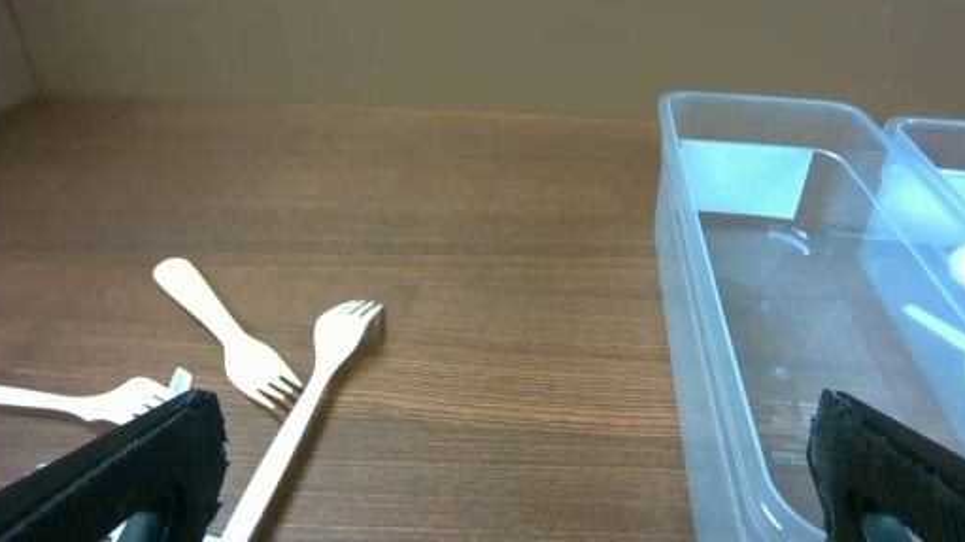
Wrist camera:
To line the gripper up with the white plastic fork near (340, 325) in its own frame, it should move 9.8 centimeters left and 13.4 centimeters down.
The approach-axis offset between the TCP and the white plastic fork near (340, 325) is 19.9 centimeters.
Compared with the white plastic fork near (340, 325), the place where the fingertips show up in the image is lower.
